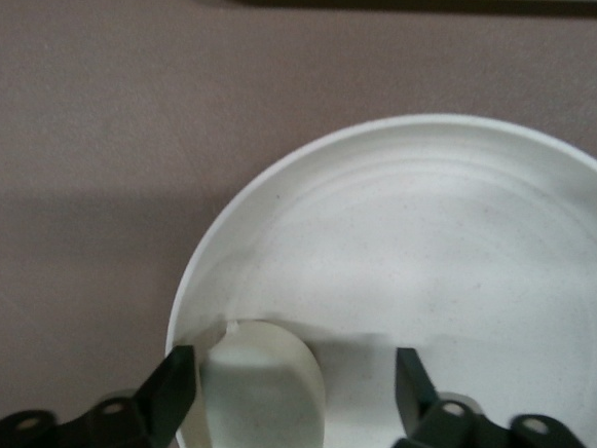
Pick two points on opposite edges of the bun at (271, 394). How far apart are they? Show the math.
Real size ≈ 4.6 cm
Opposite edges: (200, 394), (325, 394)
Size in pixels = 325 - 200 = 125 px
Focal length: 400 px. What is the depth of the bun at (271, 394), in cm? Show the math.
Depth = focal length * real size / size in pixels = 400 * 4.6 / 125 = 14.7 cm
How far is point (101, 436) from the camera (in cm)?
9.5
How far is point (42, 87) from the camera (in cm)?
16.6
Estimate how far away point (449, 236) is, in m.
0.156
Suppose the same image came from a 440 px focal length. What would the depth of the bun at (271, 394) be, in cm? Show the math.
Depth = focal length * real size / size in pixels = 440 * 4.6 / 125 = 16.2 cm
